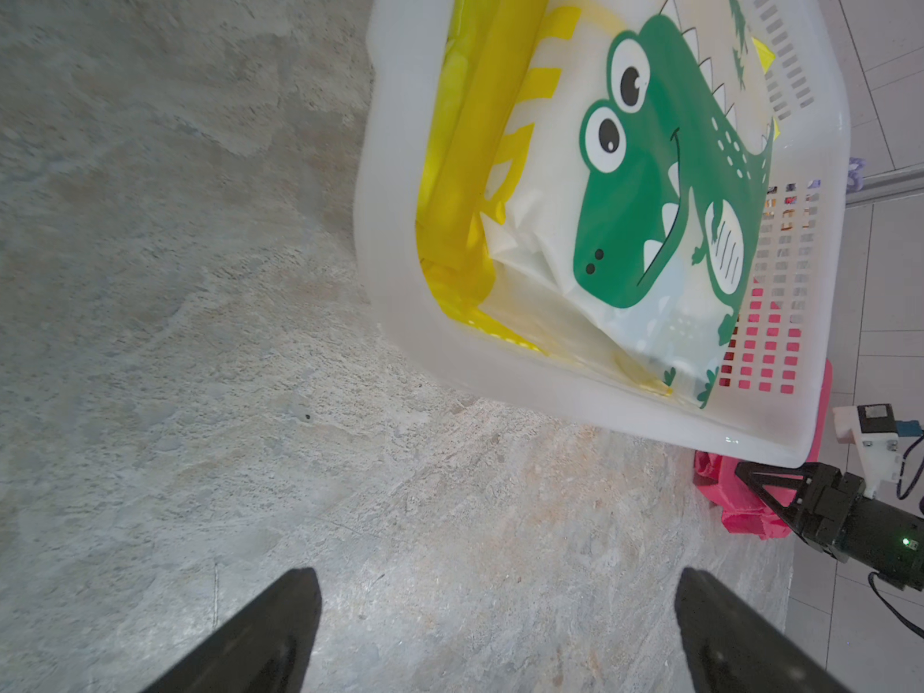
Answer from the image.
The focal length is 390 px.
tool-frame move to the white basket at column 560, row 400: right by 17 mm; up by 23 mm; forward by 38 mm
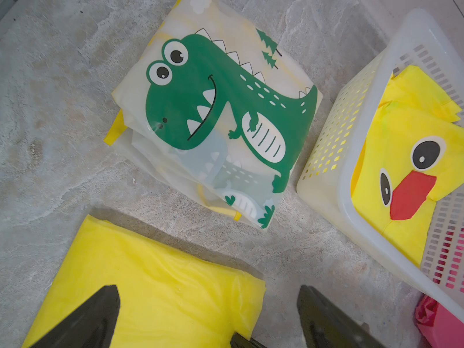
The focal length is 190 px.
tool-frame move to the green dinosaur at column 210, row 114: left by 1 mm; up by 52 mm; forward by 151 mm
